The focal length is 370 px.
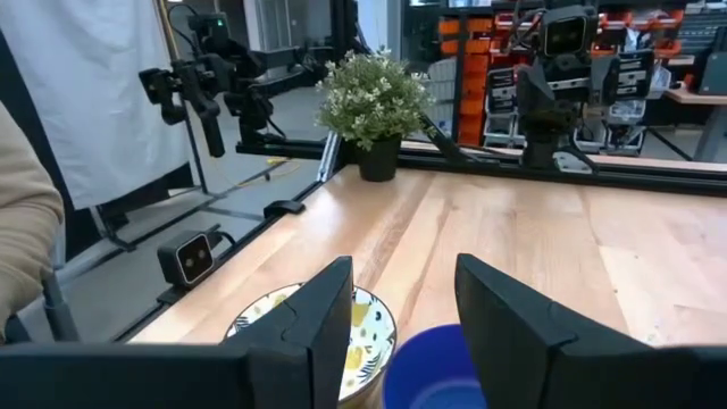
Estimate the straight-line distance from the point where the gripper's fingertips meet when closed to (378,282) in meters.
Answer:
0.300

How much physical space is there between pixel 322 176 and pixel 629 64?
48.4 cm

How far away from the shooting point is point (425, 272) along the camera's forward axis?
41.7cm

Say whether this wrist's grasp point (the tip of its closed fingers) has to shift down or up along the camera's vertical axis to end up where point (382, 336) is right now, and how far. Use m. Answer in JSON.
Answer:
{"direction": "down", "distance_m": 0.077}

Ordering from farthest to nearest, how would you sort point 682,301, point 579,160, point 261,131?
point 261,131, point 579,160, point 682,301

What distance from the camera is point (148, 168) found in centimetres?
258.0

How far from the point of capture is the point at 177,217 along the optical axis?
2625 mm

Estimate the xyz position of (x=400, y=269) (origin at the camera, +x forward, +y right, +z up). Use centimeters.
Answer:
(42.1, 4.1, -7.1)

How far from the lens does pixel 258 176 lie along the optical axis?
336.7cm

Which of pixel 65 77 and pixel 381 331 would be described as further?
pixel 65 77

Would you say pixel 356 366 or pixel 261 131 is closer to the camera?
pixel 356 366

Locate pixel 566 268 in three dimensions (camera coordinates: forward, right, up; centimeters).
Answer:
(41.4, 22.8, -6.9)

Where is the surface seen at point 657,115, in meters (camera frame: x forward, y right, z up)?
(2.143, 1.724, 0.547)

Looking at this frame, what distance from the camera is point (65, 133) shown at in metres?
2.032

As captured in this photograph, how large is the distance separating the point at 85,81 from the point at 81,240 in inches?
37.19

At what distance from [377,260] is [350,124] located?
24.0 centimetres

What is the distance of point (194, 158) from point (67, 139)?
96.1 centimetres

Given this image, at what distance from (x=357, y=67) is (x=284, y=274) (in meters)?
0.350

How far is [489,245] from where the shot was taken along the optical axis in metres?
0.464

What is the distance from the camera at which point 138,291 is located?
6.064 ft

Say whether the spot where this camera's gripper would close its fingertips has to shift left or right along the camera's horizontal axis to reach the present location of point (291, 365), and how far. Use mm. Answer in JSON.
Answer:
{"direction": "left", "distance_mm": 20}

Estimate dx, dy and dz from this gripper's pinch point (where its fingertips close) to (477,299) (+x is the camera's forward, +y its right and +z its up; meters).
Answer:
(-0.021, 0.017, -0.003)

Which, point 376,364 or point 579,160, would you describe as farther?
point 579,160

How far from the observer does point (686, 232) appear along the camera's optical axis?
477mm

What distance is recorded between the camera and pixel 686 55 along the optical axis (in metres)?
1.951

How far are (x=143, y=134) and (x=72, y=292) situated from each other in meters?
1.119

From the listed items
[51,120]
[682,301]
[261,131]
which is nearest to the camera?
[682,301]
